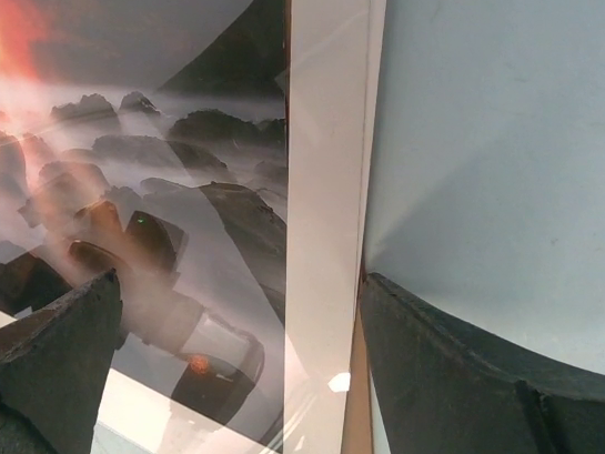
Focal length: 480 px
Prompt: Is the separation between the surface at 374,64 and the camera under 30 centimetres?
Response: yes

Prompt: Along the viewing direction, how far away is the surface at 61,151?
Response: 19.7 centimetres

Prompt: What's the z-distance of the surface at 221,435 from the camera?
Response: 22.5 centimetres

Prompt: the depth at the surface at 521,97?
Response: 11.7 centimetres

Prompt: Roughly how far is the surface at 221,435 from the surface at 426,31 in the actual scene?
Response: 19.3 centimetres

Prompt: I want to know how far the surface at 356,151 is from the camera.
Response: 13.9 centimetres

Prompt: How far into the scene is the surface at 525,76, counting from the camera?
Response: 11.5 centimetres

